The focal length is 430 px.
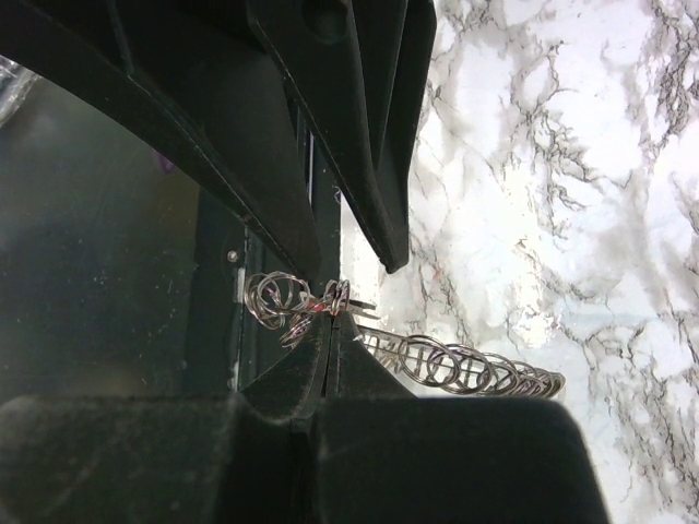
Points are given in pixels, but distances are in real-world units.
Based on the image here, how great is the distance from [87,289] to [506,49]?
0.52 meters

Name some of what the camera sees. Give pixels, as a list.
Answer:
- keyring (470, 371)

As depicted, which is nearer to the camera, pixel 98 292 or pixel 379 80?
pixel 379 80

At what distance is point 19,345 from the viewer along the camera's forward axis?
494 mm

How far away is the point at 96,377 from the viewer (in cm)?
45.2

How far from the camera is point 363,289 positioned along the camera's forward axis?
0.40 meters

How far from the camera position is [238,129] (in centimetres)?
11.7

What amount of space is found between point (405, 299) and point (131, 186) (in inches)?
14.08

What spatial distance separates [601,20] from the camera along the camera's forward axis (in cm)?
40.1

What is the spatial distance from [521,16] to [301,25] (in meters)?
0.44

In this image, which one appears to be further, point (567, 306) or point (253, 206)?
point (567, 306)

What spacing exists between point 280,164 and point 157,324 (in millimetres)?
375

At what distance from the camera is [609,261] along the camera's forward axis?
0.34 meters

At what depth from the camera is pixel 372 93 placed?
4.43 inches

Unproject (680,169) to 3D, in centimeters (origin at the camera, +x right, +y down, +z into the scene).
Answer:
(27.0, -7.8, 34.8)

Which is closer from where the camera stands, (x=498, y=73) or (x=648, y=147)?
(x=648, y=147)

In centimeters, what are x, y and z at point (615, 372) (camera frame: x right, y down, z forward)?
(20.1, 8.3, 32.4)

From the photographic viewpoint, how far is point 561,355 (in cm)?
33.7
